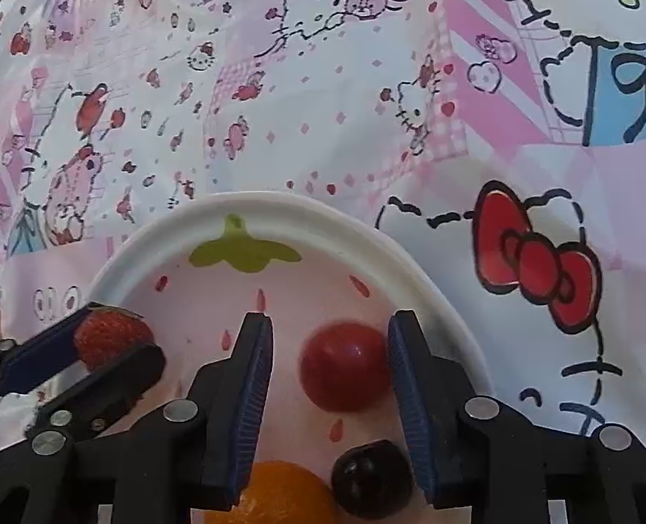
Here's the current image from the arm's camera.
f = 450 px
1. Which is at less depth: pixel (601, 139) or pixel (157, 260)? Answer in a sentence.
Pixel (601, 139) is the nearer one.
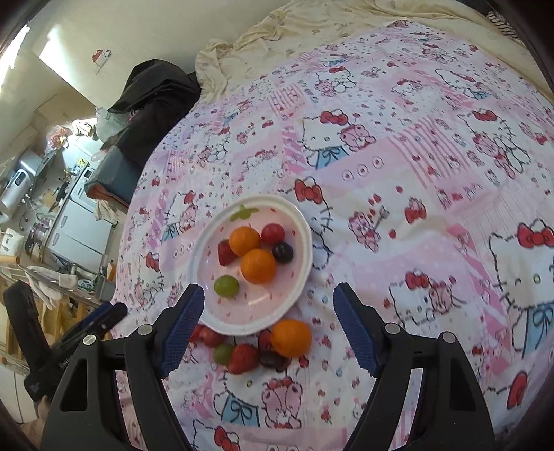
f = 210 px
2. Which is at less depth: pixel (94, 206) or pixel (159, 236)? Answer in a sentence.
Pixel (159, 236) is the nearer one.
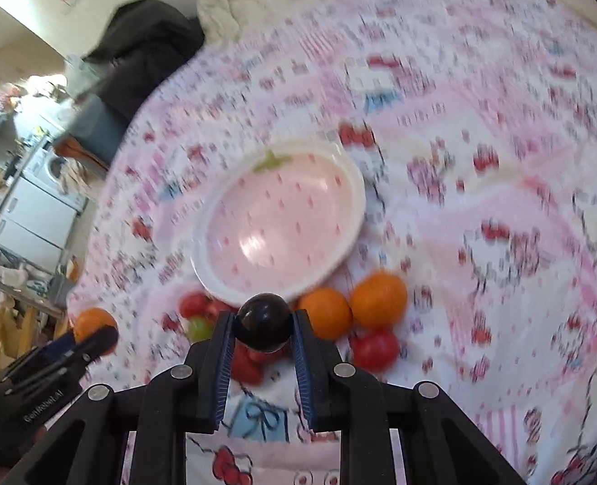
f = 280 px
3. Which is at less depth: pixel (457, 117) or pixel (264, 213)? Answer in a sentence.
Pixel (457, 117) is the nearer one.
